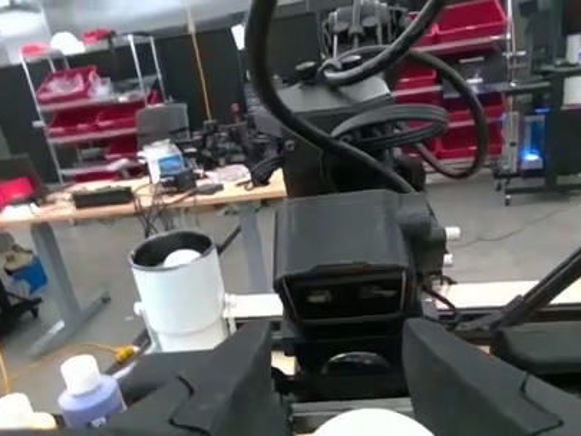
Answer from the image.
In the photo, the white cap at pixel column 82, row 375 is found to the left of the gripper.
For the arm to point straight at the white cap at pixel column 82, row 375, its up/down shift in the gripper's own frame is 17 centimetres down.
